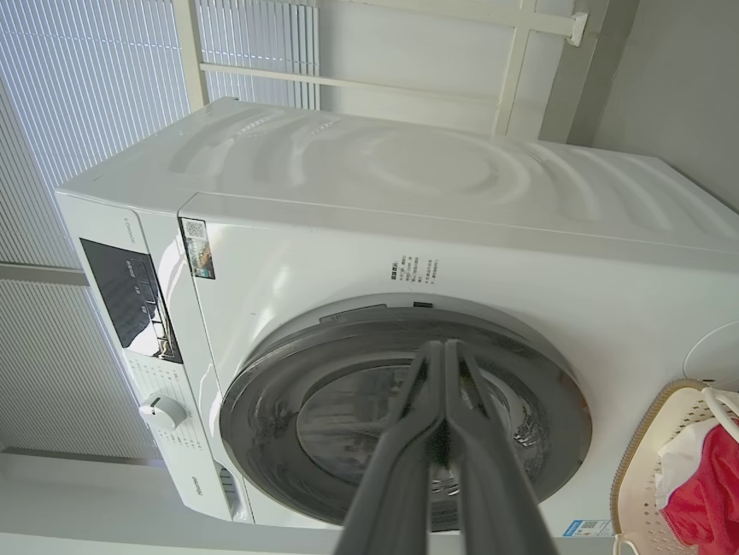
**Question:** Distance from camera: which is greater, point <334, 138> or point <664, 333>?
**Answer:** point <334, 138>

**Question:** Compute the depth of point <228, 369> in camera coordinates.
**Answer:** 56.0 centimetres

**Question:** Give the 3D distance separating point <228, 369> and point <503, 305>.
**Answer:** 35.5 centimetres

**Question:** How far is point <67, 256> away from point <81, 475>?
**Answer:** 105.2 centimetres

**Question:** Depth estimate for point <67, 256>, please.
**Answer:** 158.3 centimetres

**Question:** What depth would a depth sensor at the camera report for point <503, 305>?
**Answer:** 46.2 centimetres

